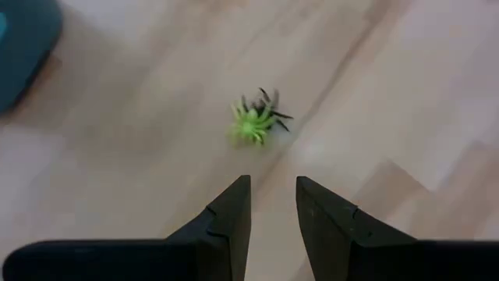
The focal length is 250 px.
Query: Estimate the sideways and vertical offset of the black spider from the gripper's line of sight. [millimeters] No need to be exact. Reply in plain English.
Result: Slide 3 mm left and 24 mm up.
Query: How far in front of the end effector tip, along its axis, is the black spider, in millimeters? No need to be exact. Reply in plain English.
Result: About 66 mm along the axis.
